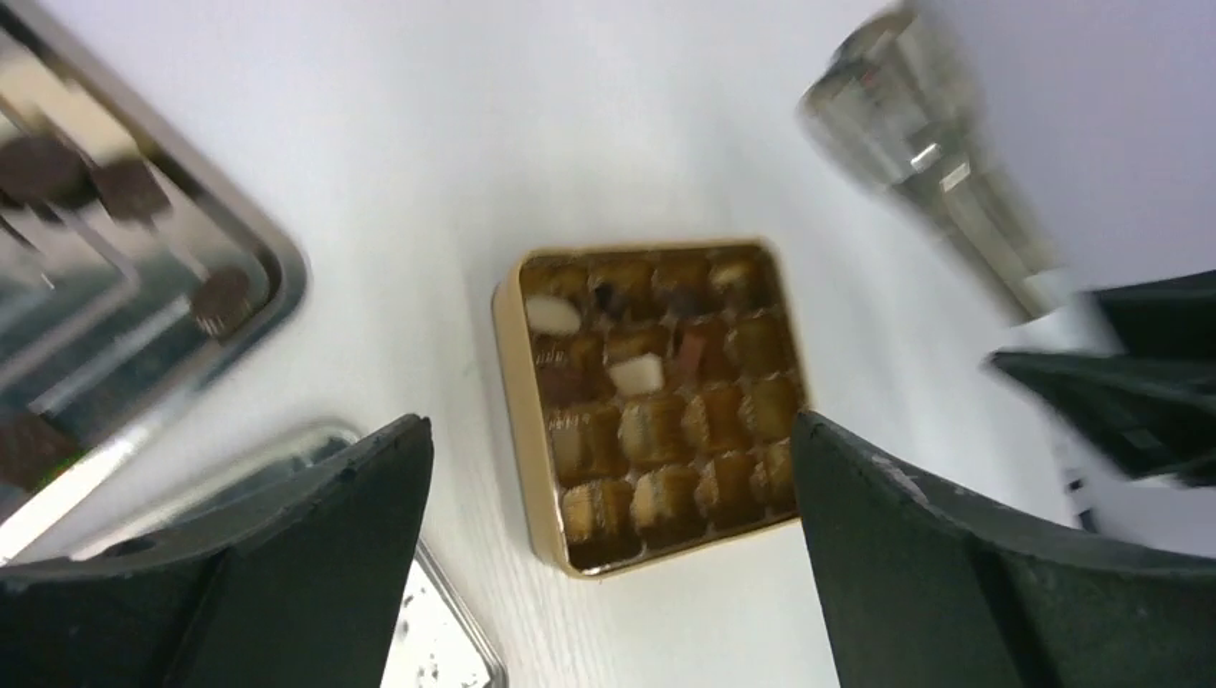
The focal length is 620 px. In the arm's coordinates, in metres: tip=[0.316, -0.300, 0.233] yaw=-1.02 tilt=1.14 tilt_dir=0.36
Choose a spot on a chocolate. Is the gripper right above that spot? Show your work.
Chocolate: pixel (132, 197)
Where the gripper would land: (460, 460)
Offset right in the picture: about -0.171 m
Offset up in the picture: about 0.129 m
Picture right, in the arm's axes = (cos(yaw), sin(yaw)) = (cos(-1.02), sin(-1.02)) = (0.523, -0.852)
Picture up, in the arm's axes = (-sin(yaw), cos(yaw)) = (0.852, 0.523)
Move = offset right * picture right + offset up * picture up = -0.171 * (0.523, -0.852) + 0.129 * (0.852, 0.523) = (0.020, 0.213) m
New position = tip + move = (0.316, -0.300) + (0.020, 0.213) = (0.336, -0.087) m
Length of the move = sqrt(0.020^2 + 0.213^2) = 0.214 m
Lined up (within 0.02 m)? 0.214 >= 0.02, so no
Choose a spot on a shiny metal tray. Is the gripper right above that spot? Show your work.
Shiny metal tray: pixel (115, 350)
Where the gripper would land: (460, 460)
Offset right in the picture: about -0.171 m
Offset up in the picture: about 0.052 m
Picture right, in the arm's axes = (cos(yaw), sin(yaw)) = (cos(-1.02), sin(-1.02)) = (0.523, -0.852)
Picture up, in the arm's axes = (-sin(yaw), cos(yaw)) = (0.852, 0.523)
Move = offset right * picture right + offset up * picture up = -0.171 * (0.523, -0.852) + 0.052 * (0.852, 0.523) = (-0.045, 0.173) m
New position = tip + move = (0.316, -0.300) + (-0.045, 0.173) = (0.271, -0.127) m
Length of the move = sqrt((-0.045)^2 + 0.173^2) = 0.179 m
Lined up (within 0.02 m)? 0.179 >= 0.02, so no
